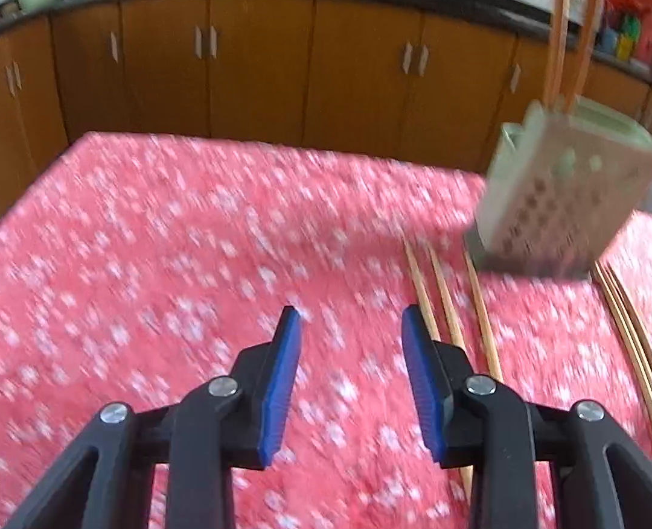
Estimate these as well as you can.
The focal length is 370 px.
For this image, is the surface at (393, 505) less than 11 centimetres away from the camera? No.
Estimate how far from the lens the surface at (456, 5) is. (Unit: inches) 39.8 inches.
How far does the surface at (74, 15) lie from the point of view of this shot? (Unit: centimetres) 98.1 centimetres.
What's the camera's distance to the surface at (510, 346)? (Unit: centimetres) 23.6 centimetres.
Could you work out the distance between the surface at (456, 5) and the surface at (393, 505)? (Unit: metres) 1.396 metres.
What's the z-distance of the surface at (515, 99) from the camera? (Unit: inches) 48.6 inches.
